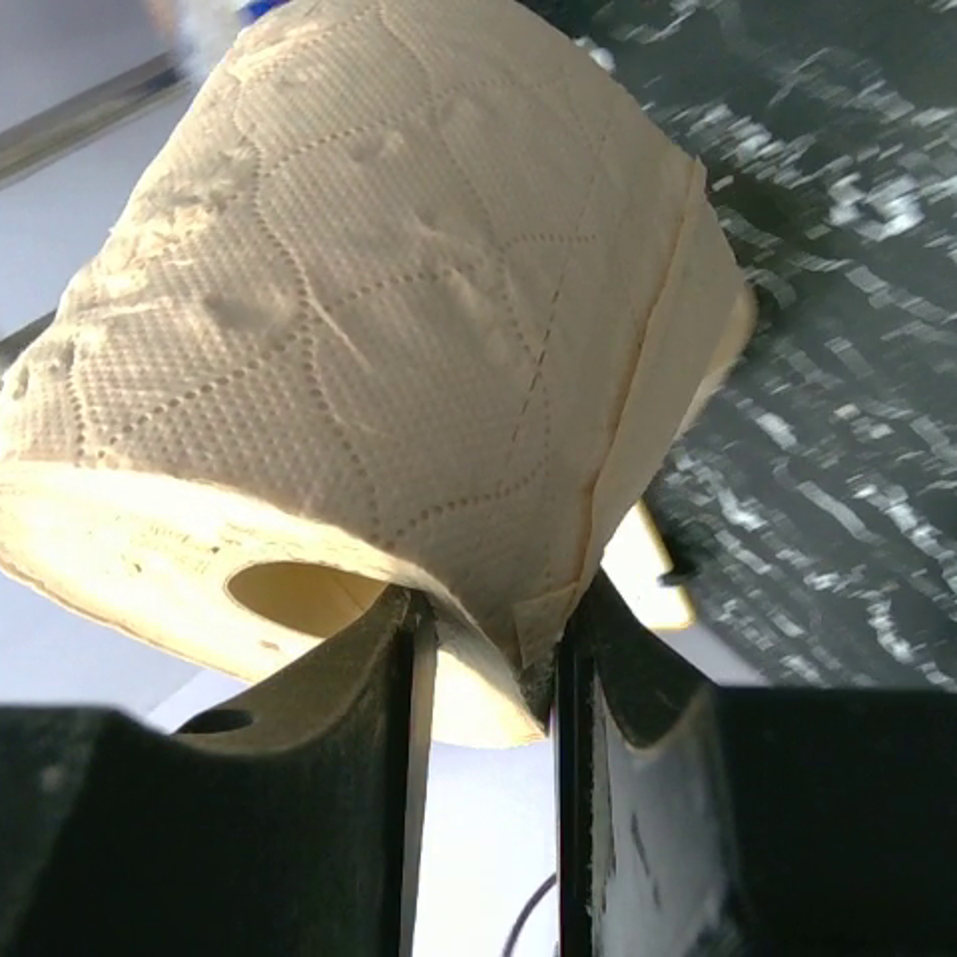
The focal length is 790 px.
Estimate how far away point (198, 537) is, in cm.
10.9
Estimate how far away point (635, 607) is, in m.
0.793
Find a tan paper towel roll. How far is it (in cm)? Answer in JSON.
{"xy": [405, 314], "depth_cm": 9.6}
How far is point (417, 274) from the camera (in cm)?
9.8
